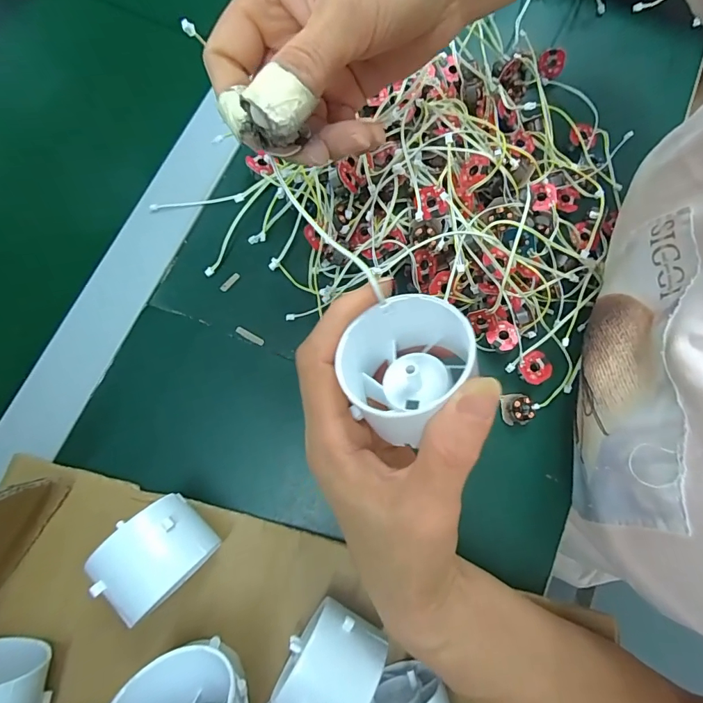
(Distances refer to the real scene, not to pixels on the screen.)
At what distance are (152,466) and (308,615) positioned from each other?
12.2cm

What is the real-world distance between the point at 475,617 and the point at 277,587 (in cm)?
10.9

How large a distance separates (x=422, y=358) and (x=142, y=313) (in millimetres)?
193

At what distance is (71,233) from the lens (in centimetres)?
54.4

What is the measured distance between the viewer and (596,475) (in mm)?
203

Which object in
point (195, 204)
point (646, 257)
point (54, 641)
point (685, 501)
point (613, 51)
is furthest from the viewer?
point (613, 51)

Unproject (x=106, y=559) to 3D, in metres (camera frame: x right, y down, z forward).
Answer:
(-0.108, 0.092, 0.202)

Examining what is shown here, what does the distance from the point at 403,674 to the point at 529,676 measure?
0.223 feet

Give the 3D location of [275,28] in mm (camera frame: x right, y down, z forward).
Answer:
(-30, -129, 174)

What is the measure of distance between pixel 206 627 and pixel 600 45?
50.4 centimetres

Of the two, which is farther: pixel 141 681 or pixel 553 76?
pixel 553 76

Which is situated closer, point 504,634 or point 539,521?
point 504,634

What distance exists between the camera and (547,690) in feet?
0.591

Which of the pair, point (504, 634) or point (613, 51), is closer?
point (504, 634)

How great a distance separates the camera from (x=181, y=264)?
0.954 ft

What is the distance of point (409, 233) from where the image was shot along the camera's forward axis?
0.264 meters

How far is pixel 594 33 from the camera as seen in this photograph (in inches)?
13.57

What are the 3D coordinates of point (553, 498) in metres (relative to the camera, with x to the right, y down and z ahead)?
(0.126, 0.091, 0.261)

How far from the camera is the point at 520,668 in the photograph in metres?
0.181

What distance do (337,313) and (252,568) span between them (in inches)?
6.26

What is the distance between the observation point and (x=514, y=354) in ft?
0.884

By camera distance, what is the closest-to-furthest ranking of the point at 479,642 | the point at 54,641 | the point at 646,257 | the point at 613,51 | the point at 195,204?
the point at 479,642
the point at 646,257
the point at 54,641
the point at 195,204
the point at 613,51

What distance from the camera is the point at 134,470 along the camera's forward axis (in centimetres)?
26.0
